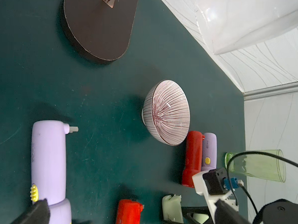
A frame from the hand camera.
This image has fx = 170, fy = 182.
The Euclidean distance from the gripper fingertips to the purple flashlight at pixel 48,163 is 13.0cm.
